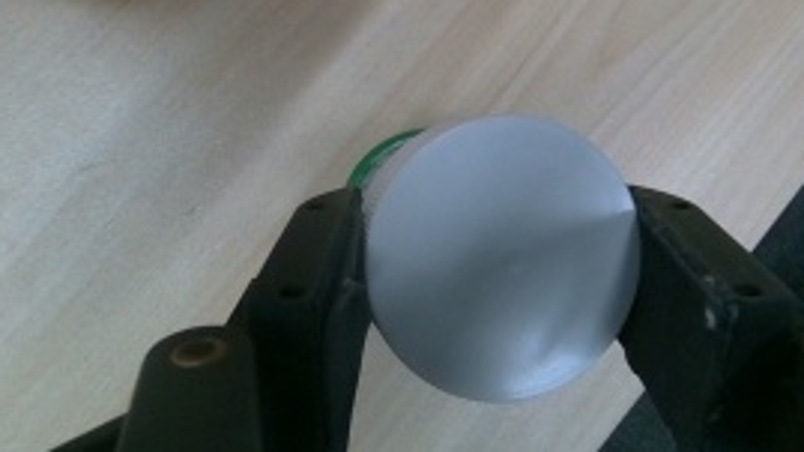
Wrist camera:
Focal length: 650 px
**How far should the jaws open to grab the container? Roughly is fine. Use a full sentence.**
For the container, the width is 0.04 m.

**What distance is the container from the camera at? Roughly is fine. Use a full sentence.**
The distance between the lens and the container is 0.09 m.

